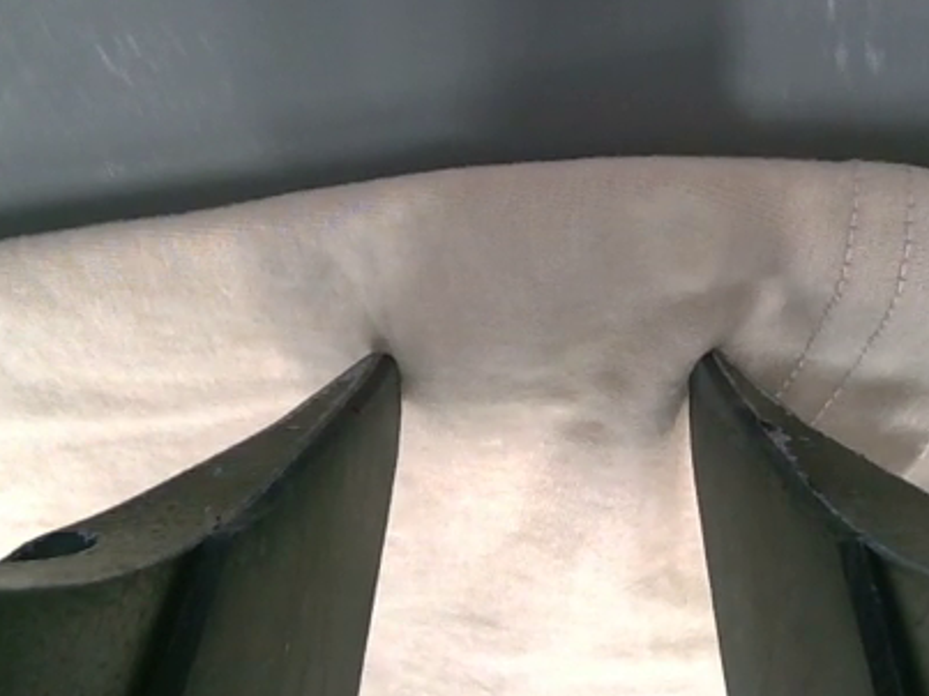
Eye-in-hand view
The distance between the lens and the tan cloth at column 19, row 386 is 14.0 centimetres.
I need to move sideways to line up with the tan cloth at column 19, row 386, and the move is 8.2 centimetres left.
